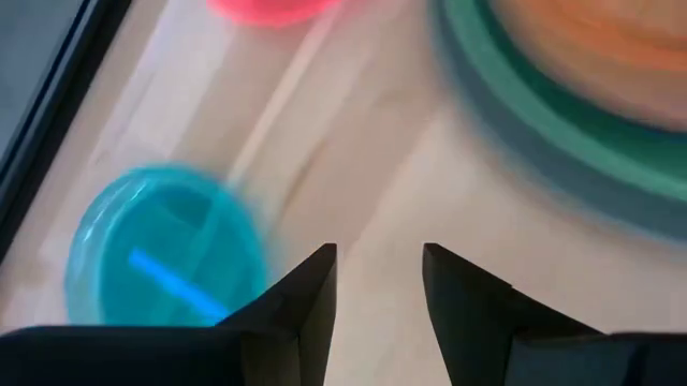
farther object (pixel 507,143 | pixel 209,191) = pixel 209,191
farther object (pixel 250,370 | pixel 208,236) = pixel 208,236
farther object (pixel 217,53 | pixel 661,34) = pixel 217,53
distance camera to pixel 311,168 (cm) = 21
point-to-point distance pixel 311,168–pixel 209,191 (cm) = 7
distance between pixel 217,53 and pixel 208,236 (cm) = 12
